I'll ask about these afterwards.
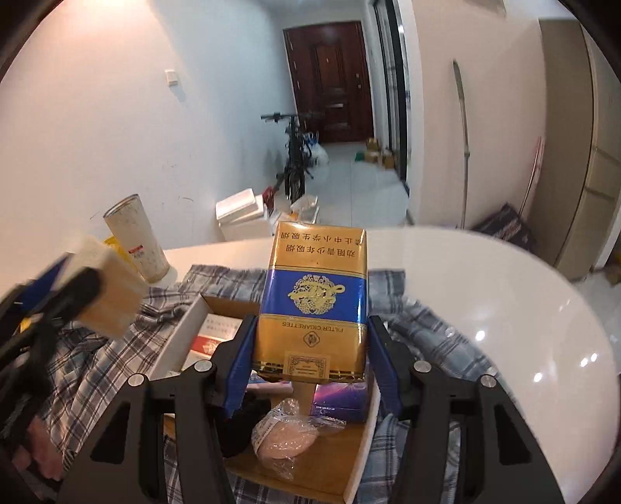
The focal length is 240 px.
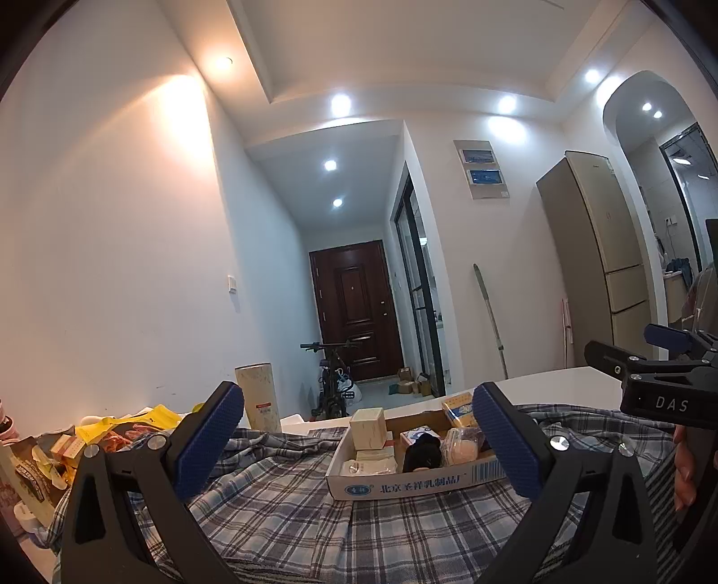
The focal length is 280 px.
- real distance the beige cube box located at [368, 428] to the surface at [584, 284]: 1814 millimeters
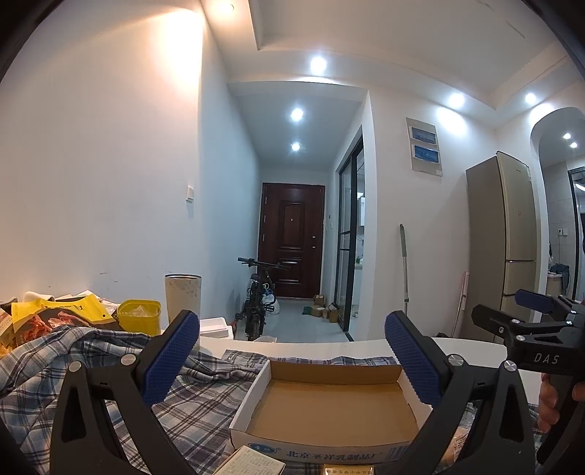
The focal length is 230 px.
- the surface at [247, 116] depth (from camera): 2253 millimeters
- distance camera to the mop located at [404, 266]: 1456 millimeters
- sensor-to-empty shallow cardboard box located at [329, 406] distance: 266 millimeters
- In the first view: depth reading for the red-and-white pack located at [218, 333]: 260 millimeters
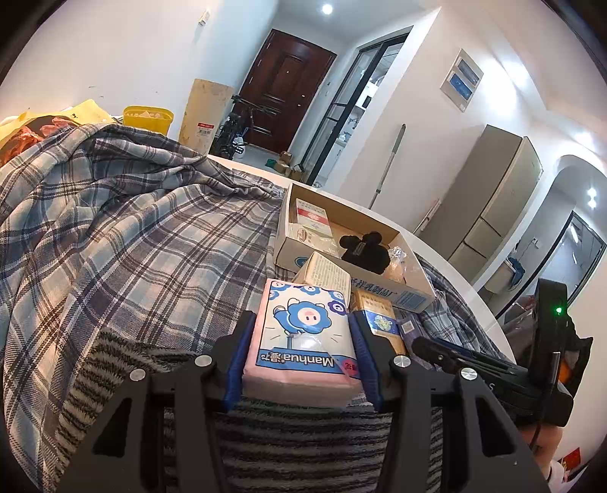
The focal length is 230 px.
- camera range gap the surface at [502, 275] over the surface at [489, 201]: 673 millimeters
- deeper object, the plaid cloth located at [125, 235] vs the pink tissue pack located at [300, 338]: the plaid cloth
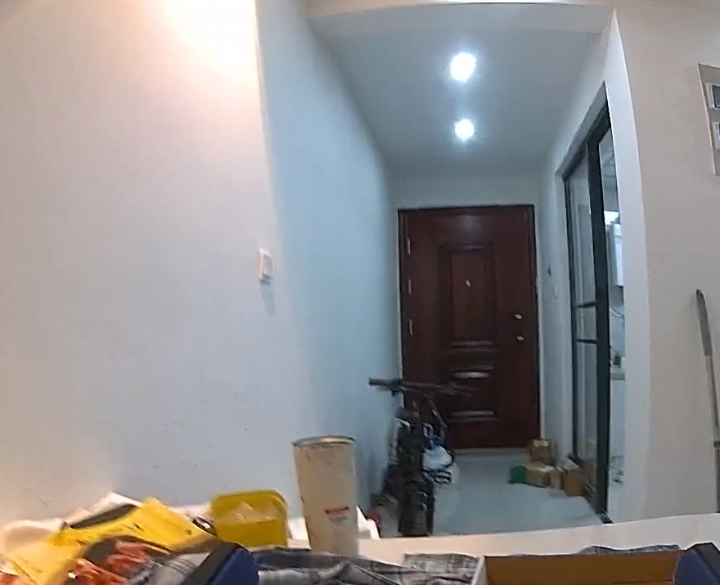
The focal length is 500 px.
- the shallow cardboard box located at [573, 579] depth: 440 millimeters
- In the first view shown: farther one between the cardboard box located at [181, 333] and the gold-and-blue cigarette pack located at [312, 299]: the cardboard box
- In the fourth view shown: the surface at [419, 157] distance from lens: 1518 millimeters
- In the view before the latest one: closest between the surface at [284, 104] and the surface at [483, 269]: the surface at [483, 269]
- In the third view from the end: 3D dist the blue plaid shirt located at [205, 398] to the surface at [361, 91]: 2208 millimeters
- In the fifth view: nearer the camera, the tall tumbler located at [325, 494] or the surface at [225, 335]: the tall tumbler located at [325, 494]
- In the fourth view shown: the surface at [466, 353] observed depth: 181 millimeters
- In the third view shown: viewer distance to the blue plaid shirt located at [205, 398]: 259 millimeters
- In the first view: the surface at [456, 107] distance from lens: 894 millimeters
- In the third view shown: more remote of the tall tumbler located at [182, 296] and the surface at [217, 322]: the surface at [217, 322]
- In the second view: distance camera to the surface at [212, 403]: 90 millimeters
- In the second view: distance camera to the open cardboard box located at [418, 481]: 259 millimeters
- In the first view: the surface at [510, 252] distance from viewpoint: 323 millimeters
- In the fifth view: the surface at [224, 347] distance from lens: 1276 millimeters
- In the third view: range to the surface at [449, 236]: 1490 millimeters
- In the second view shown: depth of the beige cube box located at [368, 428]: 369 millimeters
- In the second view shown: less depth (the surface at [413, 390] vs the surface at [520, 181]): the surface at [520, 181]
